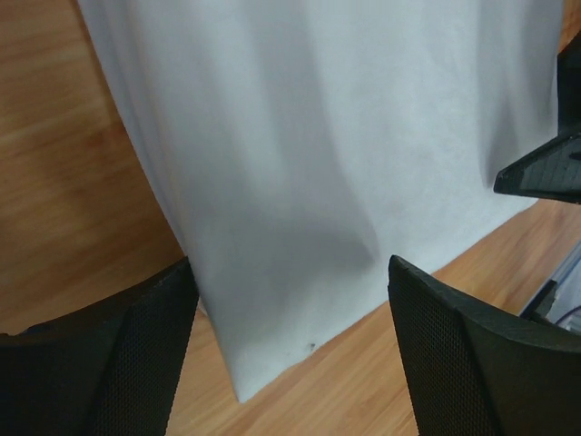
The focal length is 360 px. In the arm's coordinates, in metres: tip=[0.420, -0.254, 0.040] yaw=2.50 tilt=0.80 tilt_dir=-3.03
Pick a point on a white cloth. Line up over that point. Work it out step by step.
White cloth: at (318, 138)
Where the gripper would land: (293, 269)
Error right in the image ≈ 0.011 m
Error up in the image ≈ 0.054 m
Image right, in the arm's axes = (cos(yaw), sin(yaw)) = (cos(2.50), sin(2.50)) = (-0.801, 0.598)
Image up, in the arm's axes = (-sin(yaw), cos(yaw)) = (-0.598, -0.801)
Move = error right · image right + error up · image up = 0.011 · (-0.801, 0.598) + 0.054 · (-0.598, -0.801) = (-0.041, -0.037) m
New position = tip + move = (0.420, -0.254) + (-0.041, -0.037) = (0.379, -0.291) m
Distance to move = √((-0.041)² + (-0.037)²) = 0.055 m
Lined up to begin with (within 0.02 m)? 0.055 ≥ 0.02, so no
